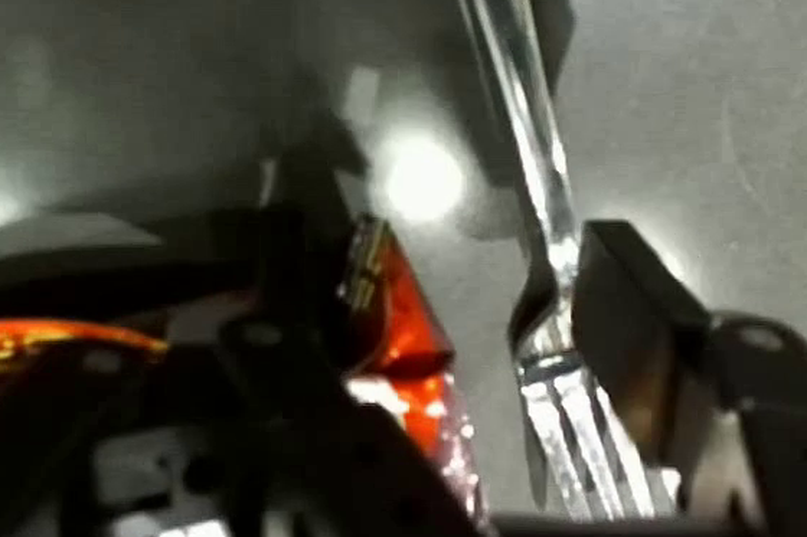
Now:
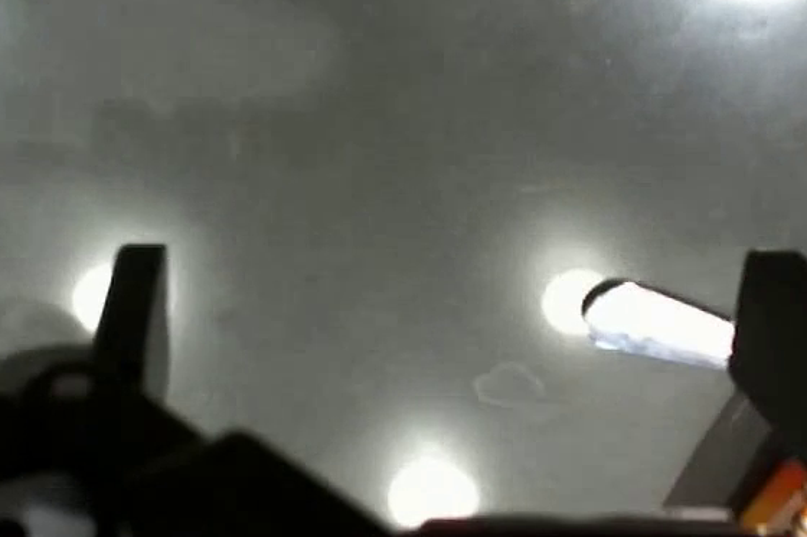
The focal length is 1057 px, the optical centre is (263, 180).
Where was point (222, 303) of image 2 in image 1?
out of view
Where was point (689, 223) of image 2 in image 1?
[591, 127]
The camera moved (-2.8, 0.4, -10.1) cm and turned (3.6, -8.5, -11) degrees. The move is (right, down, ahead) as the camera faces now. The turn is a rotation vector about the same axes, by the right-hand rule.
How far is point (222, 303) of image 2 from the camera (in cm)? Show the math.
Same point in image 1: out of view, so can't triangulate
Depth ≈ 30.4 cm
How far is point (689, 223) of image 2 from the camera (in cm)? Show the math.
Same point in image 1: (591, 127)
Lens distortion: small
With the camera's turn undone = (591, 127) rotated by (-3.6, 8.5, 11) degrees = (770, 275)
Parallax in x = 770 − 689 = 81 px
Pixels from centre = 770 − 263 = 507 px
Depth = (focal length × move right − pixels from centre × move ahead) / parallax = (1057 × (-2.8) − 507 × (-10.1)) / 81 = (-2959.6 − (-5120.7)) / 81 = 2161.1 / 81 = 26.7 cm
